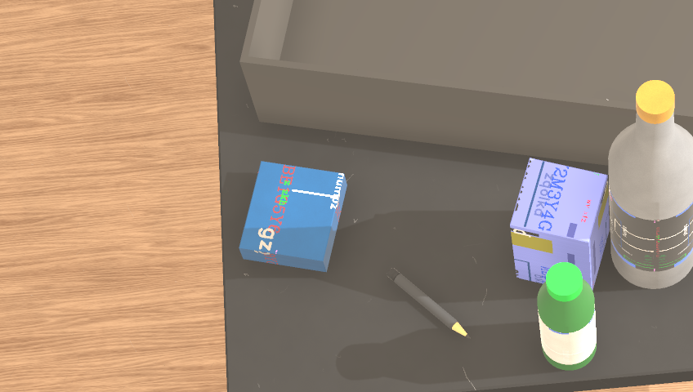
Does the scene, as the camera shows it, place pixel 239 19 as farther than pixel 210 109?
No

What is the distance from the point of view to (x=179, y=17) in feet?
10.30

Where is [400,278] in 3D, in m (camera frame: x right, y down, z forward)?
(0.049, 0.074, 2.111)

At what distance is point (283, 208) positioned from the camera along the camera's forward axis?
2.13 meters

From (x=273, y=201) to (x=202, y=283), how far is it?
0.85m

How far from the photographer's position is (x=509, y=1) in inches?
87.55

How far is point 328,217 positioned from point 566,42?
285 millimetres

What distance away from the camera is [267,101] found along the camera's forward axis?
7.088ft

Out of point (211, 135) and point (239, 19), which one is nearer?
point (239, 19)

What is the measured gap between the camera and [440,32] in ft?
7.28

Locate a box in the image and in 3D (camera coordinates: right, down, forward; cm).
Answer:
[293, 216], at (-4.8, 1.9, 212.9)

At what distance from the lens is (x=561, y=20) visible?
2209mm

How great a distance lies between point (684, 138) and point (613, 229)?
0.15 metres

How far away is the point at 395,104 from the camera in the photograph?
6.933ft

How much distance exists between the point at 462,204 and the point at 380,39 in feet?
0.62

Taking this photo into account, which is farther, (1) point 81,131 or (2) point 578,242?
(1) point 81,131

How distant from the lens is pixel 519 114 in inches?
82.06

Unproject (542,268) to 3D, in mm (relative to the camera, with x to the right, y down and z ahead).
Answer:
(172, 64, 2070)
